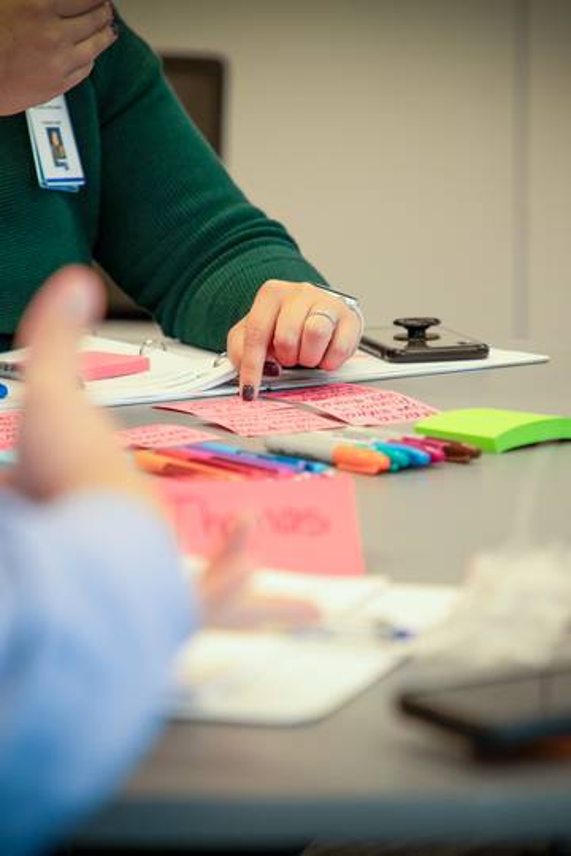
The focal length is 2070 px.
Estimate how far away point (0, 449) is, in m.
1.548
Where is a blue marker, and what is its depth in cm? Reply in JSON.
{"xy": [265, 458], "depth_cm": 146.2}
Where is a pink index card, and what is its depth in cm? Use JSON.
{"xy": [278, 520], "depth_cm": 130.5}
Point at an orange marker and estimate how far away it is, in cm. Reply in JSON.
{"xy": [330, 452], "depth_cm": 151.1}
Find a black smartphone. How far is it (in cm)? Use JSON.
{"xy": [421, 343], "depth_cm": 207.3}
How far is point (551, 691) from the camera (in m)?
1.017
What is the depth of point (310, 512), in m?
1.325
